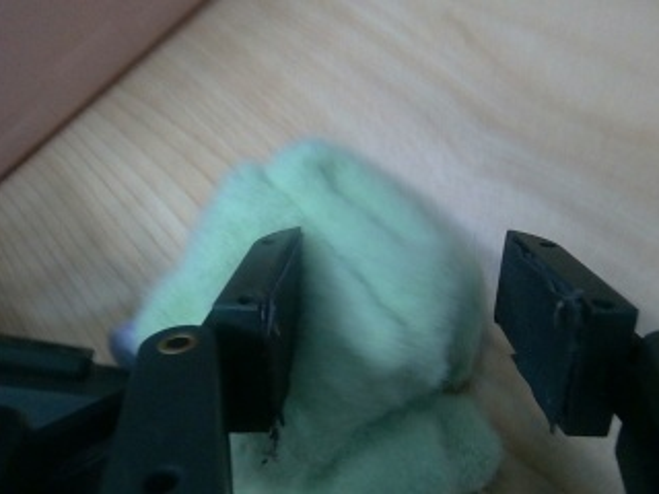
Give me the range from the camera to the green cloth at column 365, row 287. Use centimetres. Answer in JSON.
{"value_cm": 9.2}

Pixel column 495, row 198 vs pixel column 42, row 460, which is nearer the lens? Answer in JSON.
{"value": "pixel column 42, row 460"}

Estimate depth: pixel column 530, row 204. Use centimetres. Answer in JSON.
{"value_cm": 12.8}

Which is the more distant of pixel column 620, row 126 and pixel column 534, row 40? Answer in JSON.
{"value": "pixel column 534, row 40"}

